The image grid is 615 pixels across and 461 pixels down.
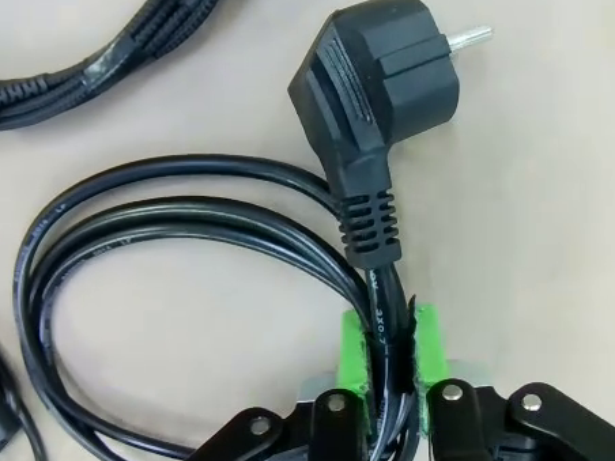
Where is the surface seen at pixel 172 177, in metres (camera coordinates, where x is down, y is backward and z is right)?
(-0.018, -0.159, -0.045)

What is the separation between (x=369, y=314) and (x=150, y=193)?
83mm

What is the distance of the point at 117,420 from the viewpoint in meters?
0.20

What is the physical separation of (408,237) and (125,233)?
3.78 inches

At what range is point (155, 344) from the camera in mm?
183

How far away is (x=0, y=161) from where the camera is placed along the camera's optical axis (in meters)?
0.16

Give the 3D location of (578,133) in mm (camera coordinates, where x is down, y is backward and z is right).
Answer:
(-32, -142, 89)

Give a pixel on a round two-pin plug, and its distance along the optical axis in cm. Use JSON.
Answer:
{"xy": [380, 59], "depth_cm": 11.0}

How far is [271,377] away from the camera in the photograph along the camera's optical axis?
0.604 feet

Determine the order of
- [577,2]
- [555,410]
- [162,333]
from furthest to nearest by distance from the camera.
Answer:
1. [162,333]
2. [577,2]
3. [555,410]

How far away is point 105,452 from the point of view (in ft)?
0.64

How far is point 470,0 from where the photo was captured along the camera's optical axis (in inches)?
5.19

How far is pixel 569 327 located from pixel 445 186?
77mm

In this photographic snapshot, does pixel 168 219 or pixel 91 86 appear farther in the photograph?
pixel 168 219

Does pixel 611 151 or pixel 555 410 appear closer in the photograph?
pixel 555 410

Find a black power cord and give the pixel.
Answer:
(155,203)

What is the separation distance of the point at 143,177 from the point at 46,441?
0.528ft

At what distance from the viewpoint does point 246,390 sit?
0.614 ft

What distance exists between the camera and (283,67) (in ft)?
0.47
